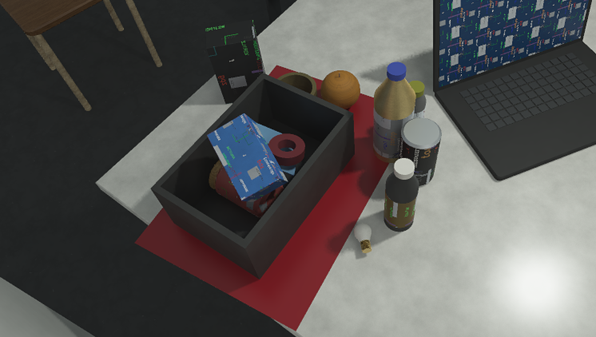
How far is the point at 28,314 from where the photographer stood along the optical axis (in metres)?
0.798

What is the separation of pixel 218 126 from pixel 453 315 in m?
0.495

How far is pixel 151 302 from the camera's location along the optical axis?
1688 mm

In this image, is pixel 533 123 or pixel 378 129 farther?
pixel 533 123

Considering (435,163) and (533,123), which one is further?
(533,123)

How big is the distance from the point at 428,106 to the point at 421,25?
24.9cm

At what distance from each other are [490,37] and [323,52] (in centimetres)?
35.6

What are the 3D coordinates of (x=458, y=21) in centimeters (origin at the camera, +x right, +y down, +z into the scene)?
(29.9, -27.2, 90.2)

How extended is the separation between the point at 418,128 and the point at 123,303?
51.23 inches

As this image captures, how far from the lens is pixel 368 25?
3.767 ft

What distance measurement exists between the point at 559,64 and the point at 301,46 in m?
0.551

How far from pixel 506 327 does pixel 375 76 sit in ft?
1.844

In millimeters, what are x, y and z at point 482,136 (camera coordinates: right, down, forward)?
(347, -60, 918)

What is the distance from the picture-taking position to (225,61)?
37.70 inches

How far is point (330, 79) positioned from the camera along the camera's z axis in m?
0.964

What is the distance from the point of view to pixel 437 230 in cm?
83.5

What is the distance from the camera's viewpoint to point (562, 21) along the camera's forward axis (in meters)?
0.978

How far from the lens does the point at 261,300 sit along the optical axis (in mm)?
801

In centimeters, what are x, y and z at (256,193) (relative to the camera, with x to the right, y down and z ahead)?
(-6.5, 3.9, 76.6)

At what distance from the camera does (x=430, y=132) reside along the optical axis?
2.629ft
